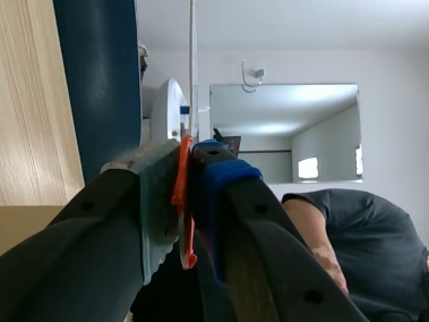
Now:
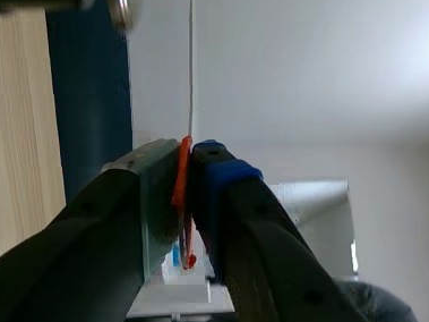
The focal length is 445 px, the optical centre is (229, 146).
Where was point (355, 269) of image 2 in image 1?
[359, 172]
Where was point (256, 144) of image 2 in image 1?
[264, 47]
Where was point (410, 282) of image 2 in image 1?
[412, 186]
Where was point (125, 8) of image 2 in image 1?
moved
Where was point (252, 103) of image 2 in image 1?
[262, 2]
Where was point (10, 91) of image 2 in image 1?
out of view
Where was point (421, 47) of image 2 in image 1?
out of view
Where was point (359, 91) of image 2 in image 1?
out of view
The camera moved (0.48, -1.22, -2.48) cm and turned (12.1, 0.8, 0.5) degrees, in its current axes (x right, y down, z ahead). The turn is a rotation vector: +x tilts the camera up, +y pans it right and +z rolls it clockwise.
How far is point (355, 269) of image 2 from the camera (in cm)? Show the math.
In image 1: (359, 172)
Lens distortion: small
Without the rotation = (359, 172) rotated by (-12.1, -0.8, -0.5) degrees = (357, 267)
Disparity in x = 357 - 355 = 2 px, too small to triangulate
Depth: about 263.5 cm
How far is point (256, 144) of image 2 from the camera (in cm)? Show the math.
In image 1: (264, 47)
Lens distortion: small
Without the rotation = (264, 47) rotated by (-12.1, -0.8, -0.5) degrees = (257, 142)
Disparity in y = 142 - 144 = -2 px, too small to triangulate
Depth: about 279.6 cm
